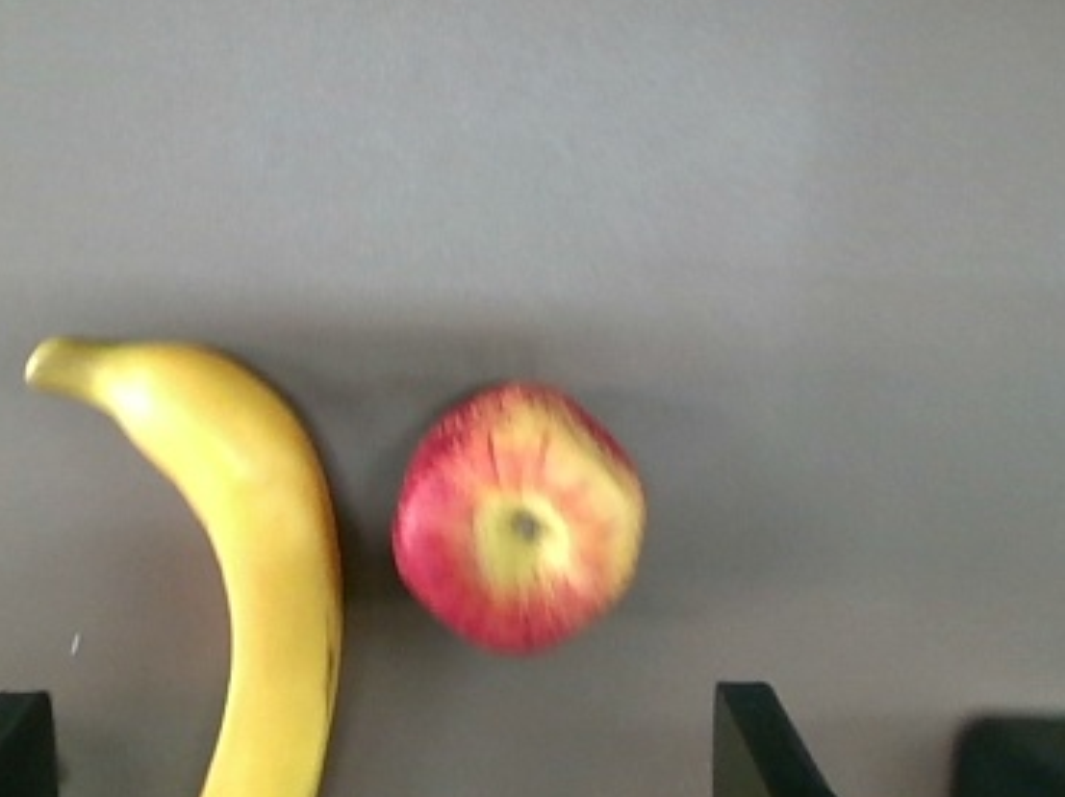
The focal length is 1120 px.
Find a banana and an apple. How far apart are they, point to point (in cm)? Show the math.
Banana: at (186, 405), depth ~ 32.5 cm
Apple: at (520, 515), depth ~ 30.2 cm
Offset across the image ~ 10.0 cm
Depth offset = 32.5 - 30.2 = 2.3 cm
Distance = sqrt(offset across the image**2 + depth offset**2) = sqrt(10.0**2 + 2.3**2) = 10.3 cm
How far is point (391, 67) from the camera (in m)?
0.345
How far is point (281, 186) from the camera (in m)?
0.347
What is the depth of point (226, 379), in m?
0.333
